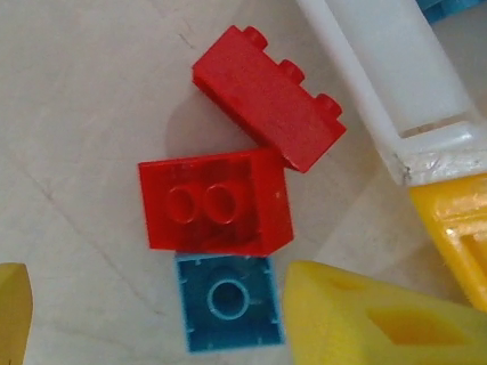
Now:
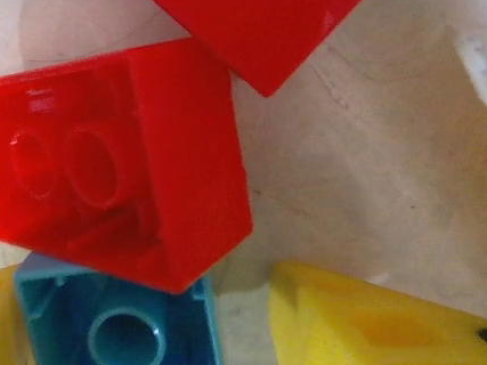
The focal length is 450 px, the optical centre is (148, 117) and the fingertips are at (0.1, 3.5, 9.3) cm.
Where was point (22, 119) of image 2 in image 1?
[176, 181]
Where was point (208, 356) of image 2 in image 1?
[270, 305]
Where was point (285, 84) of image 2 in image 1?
[310, 169]
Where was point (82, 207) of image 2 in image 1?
[207, 225]
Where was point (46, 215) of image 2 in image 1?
[181, 233]
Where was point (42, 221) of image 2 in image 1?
[179, 236]
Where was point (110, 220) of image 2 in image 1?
[225, 231]
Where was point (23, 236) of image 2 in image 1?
[169, 244]
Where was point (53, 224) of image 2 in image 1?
[185, 237]
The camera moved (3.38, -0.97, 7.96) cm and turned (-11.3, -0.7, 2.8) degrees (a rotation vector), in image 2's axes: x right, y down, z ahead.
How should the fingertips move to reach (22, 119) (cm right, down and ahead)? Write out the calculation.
In image 1: (176, 181)
Lens distortion: small
With the camera's turn undone = (176, 181) rotated by (11.3, 0.7, -2.8) degrees = (182, 90)
Shift in x = 182 − 22 = 160 px
Pixels from centre = 182 − 148 = 34 px
Depth = (focal length × move right − pixels from centre × move ahead) ÷ shift = (450 × 3.38 − 34 × 7.96) ÷ 160 = (1521 − 270.64) ÷ 160 = 1250.36 ÷ 160 = 7.8 cm
Right of the camera = (x − centre x) × depth ÷ focal length = (22 − 148) × 7.8 ÷ 450 = -2.2 cm
Down from the camera = (y − centre y) × depth ÷ focal length = (119 − 117) × 7.8 ÷ 450 = 0.0 cm
Offset = (right, down, depth) − fingertips = (-2.2, 0.0, 7.8) − (0.1, 3.5, 9.3) = (-2.3, -3.5, -1.5) cm
Between the fingers? no
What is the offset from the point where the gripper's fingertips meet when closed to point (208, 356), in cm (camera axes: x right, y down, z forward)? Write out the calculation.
In image 1: (270, 305)
Lens distortion: small
With the camera's turn undone = (270, 305) rotated by (11.3, 0.7, -2.8) degrees = (275, 202)
Shift in y = 202 − 356 = -154 px
Pixels from centre = 202 − 117 = 85 px
Depth = (focal length × move down − pixels from centre × move ahead) ÷ shift = (450 × (-0.97) − 85 × 7.96) ÷ (-154) = (-436.5 − 676.6) ÷ (-154) = -1113.1 ÷ (-154) = 7.2 cm
Right of the camera = (x − centre x) × depth ÷ focal length = (208 − 148) × 7.2 ÷ 450 = 1.0 cm
Down from the camera = (y − centre y) × depth ÷ focal length = (356 − 117) × 7.2 ÷ 450 = 3.8 cm
Offset = (right, down, depth) − fingertips = (1.0, 3.8, 7.2) − (0.1, 3.5, 9.3) = (0.9, 0.3, -2.1) cm
Between the fingers? yes
